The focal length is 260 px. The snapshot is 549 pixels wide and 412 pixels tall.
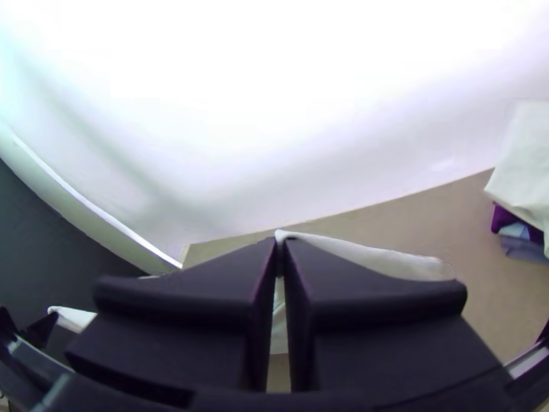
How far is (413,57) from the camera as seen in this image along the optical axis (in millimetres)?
294

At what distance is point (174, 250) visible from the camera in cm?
109.5

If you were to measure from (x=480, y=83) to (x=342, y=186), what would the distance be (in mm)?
346

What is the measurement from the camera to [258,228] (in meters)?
0.76

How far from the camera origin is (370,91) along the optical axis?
0.36 m

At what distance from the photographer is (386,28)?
271 millimetres

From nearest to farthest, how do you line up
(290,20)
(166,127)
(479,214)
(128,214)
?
(290,20), (479,214), (166,127), (128,214)

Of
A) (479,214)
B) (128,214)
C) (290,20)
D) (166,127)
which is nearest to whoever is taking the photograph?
(290,20)

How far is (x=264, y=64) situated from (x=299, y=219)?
1.323 ft

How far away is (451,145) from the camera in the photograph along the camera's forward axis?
1.275 feet

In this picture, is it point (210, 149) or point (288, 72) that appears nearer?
point (288, 72)

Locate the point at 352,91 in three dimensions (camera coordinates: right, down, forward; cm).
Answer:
(12.1, -17.5, 36.4)

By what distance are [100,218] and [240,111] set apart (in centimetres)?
98.0

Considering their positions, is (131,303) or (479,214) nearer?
(131,303)

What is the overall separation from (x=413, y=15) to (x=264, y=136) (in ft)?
1.09

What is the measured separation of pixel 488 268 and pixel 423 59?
0.32 metres

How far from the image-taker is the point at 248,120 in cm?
45.3

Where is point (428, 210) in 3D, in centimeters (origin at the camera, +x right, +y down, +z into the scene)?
(26.5, 1.5, 39.9)

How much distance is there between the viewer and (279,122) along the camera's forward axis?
44.5cm

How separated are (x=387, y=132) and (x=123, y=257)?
5.396 feet

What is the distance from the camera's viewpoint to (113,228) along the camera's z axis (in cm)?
108.0

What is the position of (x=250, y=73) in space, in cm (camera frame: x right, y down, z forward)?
(-3.9, -20.8, 37.6)

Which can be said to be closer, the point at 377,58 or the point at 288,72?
the point at 377,58
